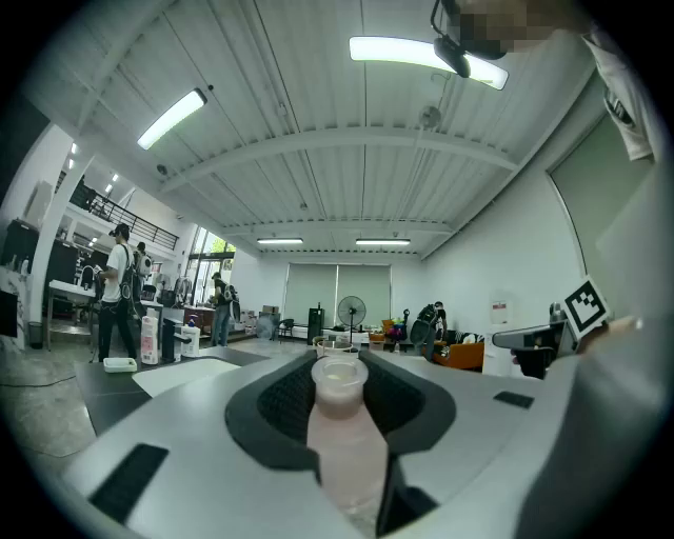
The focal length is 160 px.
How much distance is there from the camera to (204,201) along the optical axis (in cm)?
274.0

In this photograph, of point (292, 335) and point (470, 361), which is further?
point (292, 335)

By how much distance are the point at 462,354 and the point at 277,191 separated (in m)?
4.28

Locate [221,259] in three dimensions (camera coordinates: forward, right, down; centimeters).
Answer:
(544.0, -446.4, -46.8)

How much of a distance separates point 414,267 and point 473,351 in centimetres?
322.8

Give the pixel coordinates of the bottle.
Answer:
(342, 425)

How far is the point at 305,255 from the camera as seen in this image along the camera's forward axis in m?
5.38

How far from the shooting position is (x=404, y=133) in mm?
1335

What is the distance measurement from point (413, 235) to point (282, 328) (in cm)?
499.6

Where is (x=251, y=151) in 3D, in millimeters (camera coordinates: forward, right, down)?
(1600, -1080, -1535)

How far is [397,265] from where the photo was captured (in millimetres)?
5042

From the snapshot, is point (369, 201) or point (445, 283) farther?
point (445, 283)

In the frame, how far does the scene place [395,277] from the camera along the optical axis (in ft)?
16.42

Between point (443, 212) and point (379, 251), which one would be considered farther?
point (379, 251)

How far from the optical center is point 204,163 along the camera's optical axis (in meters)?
1.73

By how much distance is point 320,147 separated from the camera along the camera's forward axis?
5.703 feet

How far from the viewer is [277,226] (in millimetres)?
3746

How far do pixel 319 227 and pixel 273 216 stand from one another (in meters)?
1.11
